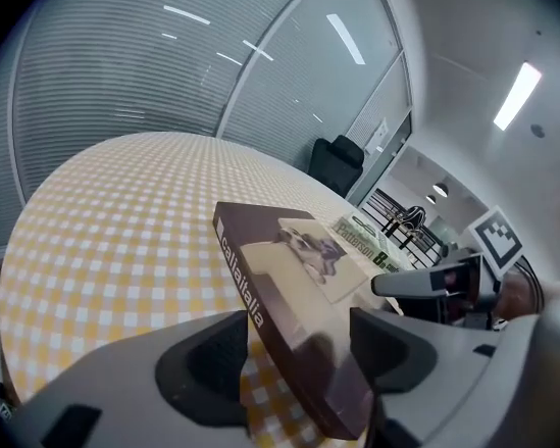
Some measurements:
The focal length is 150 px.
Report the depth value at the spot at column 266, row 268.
13.1 cm
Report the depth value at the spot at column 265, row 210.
21.2 cm
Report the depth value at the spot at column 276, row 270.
13.3 cm
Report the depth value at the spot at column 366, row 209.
345.1 cm
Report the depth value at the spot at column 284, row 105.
86.0 cm
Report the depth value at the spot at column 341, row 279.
16.1 cm
